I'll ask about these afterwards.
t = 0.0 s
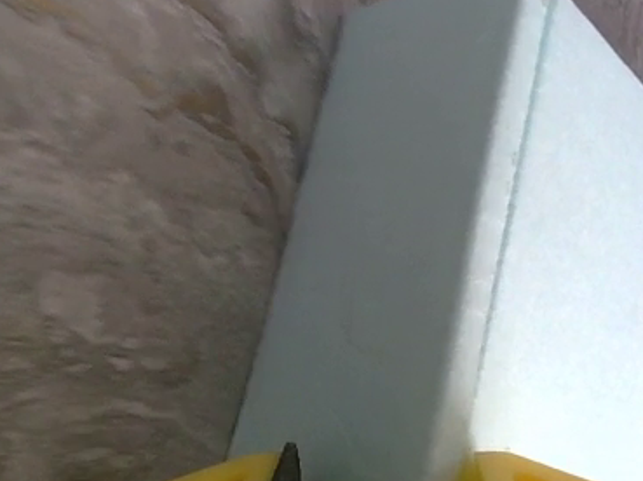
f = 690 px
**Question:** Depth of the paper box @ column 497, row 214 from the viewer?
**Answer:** 4 in

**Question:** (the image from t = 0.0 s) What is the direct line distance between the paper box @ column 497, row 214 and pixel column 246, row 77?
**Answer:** 2 in

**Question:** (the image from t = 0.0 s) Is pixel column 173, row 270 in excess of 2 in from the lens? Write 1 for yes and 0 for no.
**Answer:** 1

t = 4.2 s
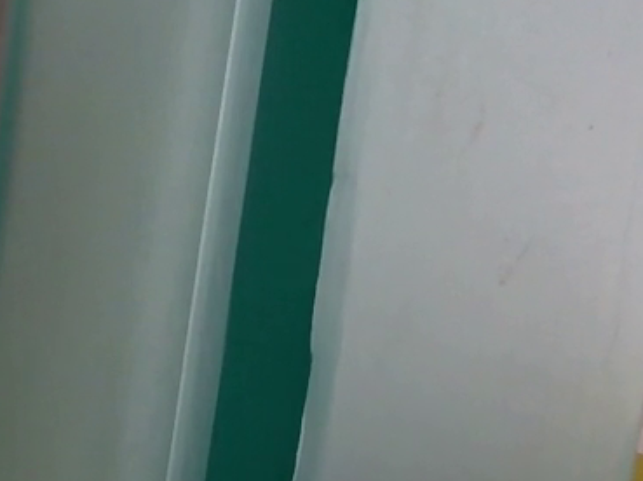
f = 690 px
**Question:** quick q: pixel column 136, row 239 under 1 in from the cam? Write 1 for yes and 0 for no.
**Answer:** 0

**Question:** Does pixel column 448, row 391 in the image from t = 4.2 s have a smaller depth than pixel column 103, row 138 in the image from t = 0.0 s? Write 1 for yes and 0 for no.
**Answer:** 1

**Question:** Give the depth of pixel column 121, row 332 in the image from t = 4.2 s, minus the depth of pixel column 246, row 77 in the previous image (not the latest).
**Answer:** -2 in

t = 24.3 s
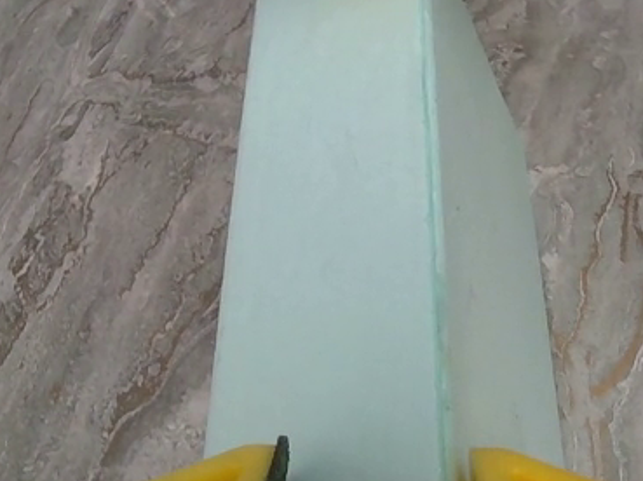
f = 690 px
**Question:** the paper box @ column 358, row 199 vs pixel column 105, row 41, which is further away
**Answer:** pixel column 105, row 41

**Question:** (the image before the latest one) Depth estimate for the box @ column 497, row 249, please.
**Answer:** 3 in

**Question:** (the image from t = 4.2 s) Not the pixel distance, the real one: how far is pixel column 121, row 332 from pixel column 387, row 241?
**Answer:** 1 in

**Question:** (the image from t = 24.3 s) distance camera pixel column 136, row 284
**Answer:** 11 in

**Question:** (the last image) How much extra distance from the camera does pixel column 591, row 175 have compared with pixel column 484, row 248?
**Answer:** 3 in

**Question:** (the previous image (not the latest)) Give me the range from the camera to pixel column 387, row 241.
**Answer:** 3 in

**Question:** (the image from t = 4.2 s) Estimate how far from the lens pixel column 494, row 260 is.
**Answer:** 3 in

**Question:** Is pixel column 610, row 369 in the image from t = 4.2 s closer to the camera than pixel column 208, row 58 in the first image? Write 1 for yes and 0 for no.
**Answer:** 1

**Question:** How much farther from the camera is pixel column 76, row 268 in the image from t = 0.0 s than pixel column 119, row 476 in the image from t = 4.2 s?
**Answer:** 1 in

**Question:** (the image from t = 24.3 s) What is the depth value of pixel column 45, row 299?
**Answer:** 12 in

